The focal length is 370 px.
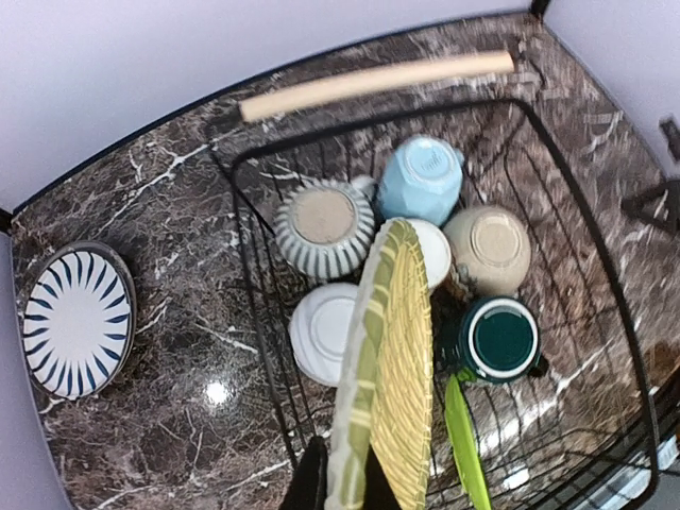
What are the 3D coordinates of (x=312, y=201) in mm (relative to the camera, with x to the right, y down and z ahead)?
(-17, -52, 344)

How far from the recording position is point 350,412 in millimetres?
71

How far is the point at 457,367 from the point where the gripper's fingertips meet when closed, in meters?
0.252

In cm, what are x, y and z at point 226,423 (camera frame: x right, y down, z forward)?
(-12.1, 19.3, 38.0)

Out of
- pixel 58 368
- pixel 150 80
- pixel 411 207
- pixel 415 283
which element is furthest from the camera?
pixel 150 80

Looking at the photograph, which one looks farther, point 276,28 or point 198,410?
point 276,28

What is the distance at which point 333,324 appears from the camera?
13.15 inches

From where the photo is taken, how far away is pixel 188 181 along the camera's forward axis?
0.475 metres

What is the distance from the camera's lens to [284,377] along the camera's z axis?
0.395m

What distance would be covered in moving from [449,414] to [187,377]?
297mm

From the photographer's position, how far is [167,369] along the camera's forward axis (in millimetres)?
401

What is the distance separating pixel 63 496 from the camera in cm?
34.5

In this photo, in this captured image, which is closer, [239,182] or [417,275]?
[417,275]

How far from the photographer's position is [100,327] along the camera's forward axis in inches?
15.58

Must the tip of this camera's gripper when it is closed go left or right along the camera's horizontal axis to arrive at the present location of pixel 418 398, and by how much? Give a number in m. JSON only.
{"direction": "right", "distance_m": 0.039}

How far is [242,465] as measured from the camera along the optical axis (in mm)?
365

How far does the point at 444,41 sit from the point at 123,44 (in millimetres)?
513

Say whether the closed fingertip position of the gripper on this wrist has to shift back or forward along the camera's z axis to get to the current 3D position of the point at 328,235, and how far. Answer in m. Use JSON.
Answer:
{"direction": "forward", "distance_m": 0.240}

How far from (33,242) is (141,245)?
23.4 cm

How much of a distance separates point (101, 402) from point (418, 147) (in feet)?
1.597

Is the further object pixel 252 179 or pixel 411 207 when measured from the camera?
pixel 252 179

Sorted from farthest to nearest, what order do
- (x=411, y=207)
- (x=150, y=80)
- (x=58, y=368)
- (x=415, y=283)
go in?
(x=150, y=80), (x=58, y=368), (x=411, y=207), (x=415, y=283)

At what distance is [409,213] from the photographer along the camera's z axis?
0.339 meters

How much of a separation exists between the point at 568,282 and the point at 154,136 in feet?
2.089

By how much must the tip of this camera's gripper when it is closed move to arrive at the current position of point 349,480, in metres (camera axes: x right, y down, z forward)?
(0.001, -0.008, -0.027)

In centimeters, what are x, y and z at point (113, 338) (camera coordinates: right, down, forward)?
(-27.1, 10.2, 39.0)

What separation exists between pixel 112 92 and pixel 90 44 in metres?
0.095
